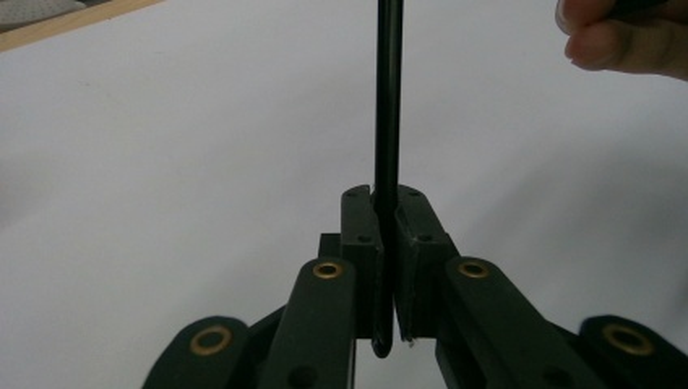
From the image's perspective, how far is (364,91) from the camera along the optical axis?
0.27 metres

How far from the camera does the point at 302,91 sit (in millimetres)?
268

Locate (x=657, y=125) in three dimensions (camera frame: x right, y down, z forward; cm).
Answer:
(21.4, -4.6, 23.7)

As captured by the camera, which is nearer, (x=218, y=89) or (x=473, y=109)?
(x=473, y=109)

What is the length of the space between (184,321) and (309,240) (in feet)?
0.23

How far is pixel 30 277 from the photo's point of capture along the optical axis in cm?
17.8

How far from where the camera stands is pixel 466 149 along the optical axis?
22.7 centimetres

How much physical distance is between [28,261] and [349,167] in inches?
7.15

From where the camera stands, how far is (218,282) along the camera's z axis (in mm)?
175

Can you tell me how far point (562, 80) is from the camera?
0.27 meters

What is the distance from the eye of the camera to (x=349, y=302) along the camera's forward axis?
0.06 meters

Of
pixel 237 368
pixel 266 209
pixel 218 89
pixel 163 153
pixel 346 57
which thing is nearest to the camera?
pixel 237 368

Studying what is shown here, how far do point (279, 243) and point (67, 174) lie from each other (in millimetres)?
151

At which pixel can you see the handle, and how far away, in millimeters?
(387,122), 89 millimeters

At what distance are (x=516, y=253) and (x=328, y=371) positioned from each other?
16.1 centimetres

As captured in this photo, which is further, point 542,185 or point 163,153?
point 163,153

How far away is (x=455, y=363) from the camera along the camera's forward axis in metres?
0.07

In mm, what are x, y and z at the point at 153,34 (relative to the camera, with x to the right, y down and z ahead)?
(-177, -148, 325)
